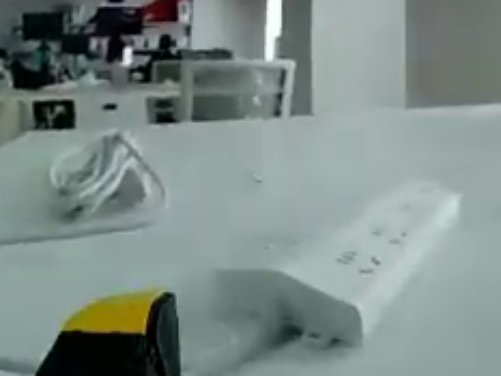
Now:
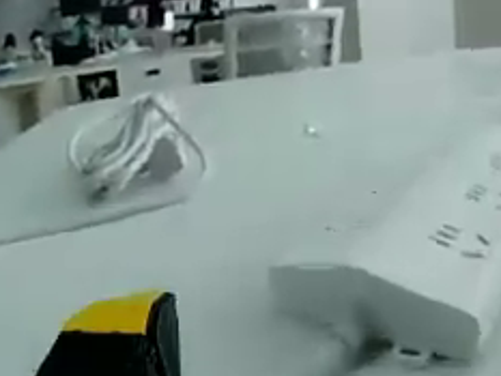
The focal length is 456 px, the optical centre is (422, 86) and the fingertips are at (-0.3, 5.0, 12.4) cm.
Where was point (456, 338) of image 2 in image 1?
[349, 329]
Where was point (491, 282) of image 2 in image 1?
[378, 293]
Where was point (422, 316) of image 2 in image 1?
[326, 311]
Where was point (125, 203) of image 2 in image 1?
[97, 222]
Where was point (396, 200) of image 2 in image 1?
[318, 230]
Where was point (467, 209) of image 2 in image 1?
[369, 241]
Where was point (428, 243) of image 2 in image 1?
[336, 262]
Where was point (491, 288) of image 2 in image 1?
[377, 298]
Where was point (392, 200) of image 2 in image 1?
[315, 230]
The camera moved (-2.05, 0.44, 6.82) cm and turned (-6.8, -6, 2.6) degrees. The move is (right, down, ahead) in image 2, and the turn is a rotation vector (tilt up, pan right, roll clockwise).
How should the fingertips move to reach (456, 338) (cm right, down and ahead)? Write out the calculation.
In image 1: (349, 329)
Lens distortion: too large to triangulate
Depth ≈ 14.0 cm
Right of the camera ≈ 1.2 cm
Down from the camera ≈ 8.7 cm
From the fingertips = (right, down, depth) − fingertips = (1.2, 8.7, 14.0) − (-0.3, 5.0, 12.4) = (1.5, 3.7, 1.6) cm
Would the fingertips close on that exact spot? no
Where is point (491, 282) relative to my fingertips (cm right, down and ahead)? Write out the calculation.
In image 1: (378, 293)
Lens distortion: too large to triangulate
Depth ≈ 16.0 cm
Right of the camera ≈ 2.6 cm
Down from the camera ≈ 7.4 cm
From the fingertips = (right, down, depth) − fingertips = (2.6, 7.4, 16.0) − (-0.3, 5.0, 12.4) = (2.9, 2.4, 3.6) cm
Would the fingertips close on that exact spot? no
